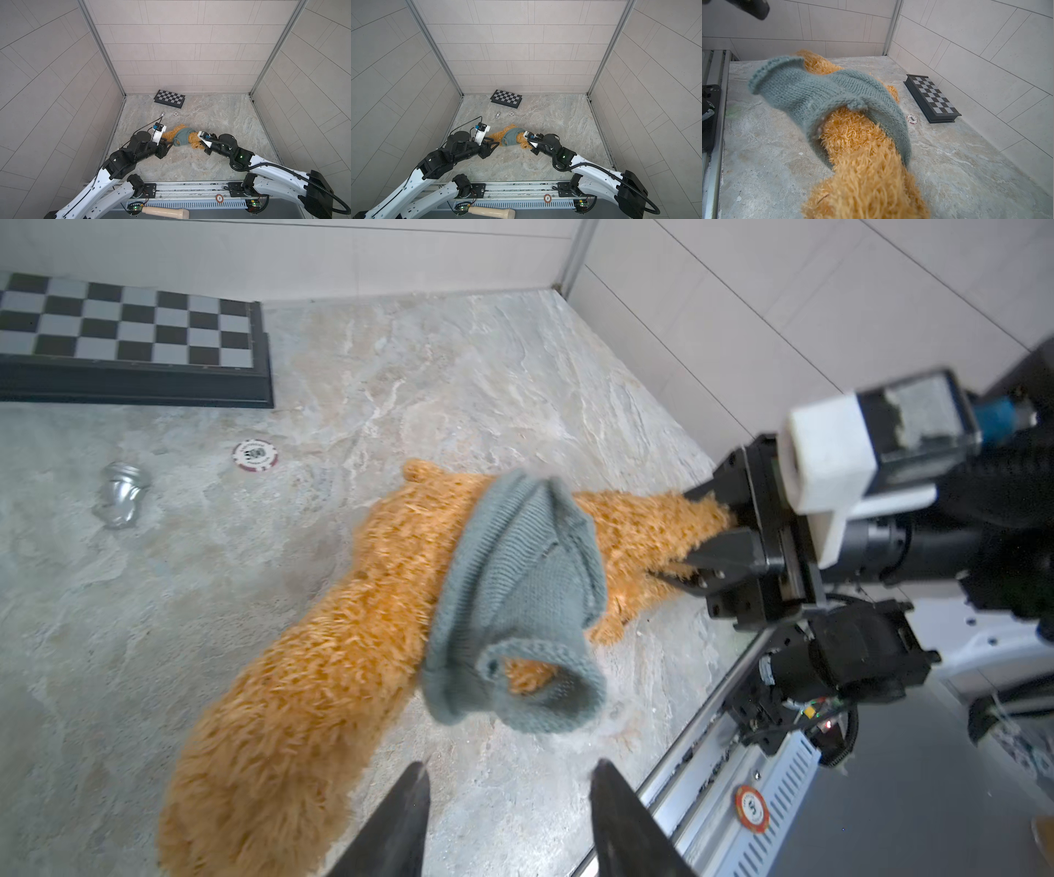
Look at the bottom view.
**Where is the sweater located at 515,572 vertically relative to where my hand is pointing, in the wrist camera image? (Unit: inches) Answer in a sentence.**
The gripper's vertical error to the sweater located at 515,572, expressed in its own frame, is 0.6 inches up.

**Do I correct left or right to get aligned with the teddy bear located at 321,676? Answer in a sentence.**
The side of the gripper that the teddy bear located at 321,676 is on is the left.

**tcp to the teddy bear located at 321,676 along the approach axis, how far
(Unit: inches) Answer in a sentence.**
In the gripper's forward direction, the gap from the tips to the teddy bear located at 321,676 measures 1.7 inches.

